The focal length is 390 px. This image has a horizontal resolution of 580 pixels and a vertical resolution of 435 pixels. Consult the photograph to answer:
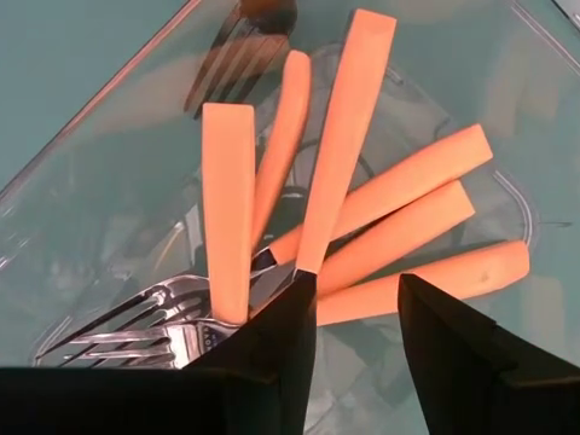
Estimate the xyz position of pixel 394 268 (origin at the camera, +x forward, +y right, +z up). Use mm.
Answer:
(175, 48, -23)

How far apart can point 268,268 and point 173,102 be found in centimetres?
9.1

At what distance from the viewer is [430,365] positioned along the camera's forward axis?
7.9 centimetres

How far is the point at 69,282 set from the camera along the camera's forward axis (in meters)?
0.185

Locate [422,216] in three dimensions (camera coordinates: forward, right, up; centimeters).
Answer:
(16.8, 5.8, 0.0)

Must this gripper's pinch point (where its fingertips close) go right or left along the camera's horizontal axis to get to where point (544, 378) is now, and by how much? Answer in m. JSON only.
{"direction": "right", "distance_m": 0.018}

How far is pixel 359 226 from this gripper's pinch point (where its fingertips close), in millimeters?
63

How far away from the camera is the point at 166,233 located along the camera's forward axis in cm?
18.6

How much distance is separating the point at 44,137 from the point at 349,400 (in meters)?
0.187

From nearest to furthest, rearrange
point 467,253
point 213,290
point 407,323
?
1. point 407,323
2. point 213,290
3. point 467,253

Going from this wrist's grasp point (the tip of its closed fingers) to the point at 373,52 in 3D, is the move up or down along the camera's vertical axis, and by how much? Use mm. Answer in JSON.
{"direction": "up", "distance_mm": 83}

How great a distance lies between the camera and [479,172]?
187 millimetres

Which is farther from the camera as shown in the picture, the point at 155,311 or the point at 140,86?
the point at 140,86

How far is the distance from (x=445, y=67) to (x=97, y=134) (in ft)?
0.553

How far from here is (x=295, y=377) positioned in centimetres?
7.0

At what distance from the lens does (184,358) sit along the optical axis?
6.26 inches

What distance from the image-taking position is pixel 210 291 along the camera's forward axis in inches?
6.02

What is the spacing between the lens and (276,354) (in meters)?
0.063

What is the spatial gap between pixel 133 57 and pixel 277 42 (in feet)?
0.219

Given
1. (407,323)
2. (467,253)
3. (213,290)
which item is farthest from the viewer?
(467,253)

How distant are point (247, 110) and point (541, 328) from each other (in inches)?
6.94

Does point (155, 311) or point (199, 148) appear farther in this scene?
point (199, 148)

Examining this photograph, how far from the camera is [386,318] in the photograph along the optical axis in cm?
18.6

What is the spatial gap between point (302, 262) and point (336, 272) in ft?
0.057

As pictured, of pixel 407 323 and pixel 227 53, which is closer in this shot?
pixel 407 323

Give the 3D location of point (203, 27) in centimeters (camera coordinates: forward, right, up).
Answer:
(18.7, -4.0, 8.9)

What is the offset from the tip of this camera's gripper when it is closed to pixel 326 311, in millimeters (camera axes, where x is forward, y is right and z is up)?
(54, -3, -19)
